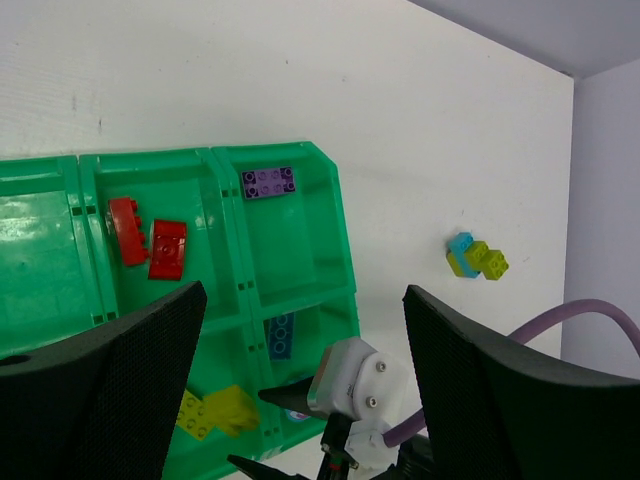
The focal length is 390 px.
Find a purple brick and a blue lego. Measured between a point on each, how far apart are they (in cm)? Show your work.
Purple brick: at (270, 182), depth ≈ 44.9 cm
Blue lego: at (281, 325), depth ≈ 45.6 cm
Difference in the image plane ≈ 16.6 cm
Depth difference = 45.6 - 44.9 = 0.7 cm
Distance = sqrt(difference in the image plane^2 + depth difference^2) = sqrt(16.6^2 + 0.7^2) = 16.6 cm
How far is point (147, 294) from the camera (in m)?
0.402
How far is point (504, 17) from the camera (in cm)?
59.9
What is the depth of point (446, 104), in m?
0.600
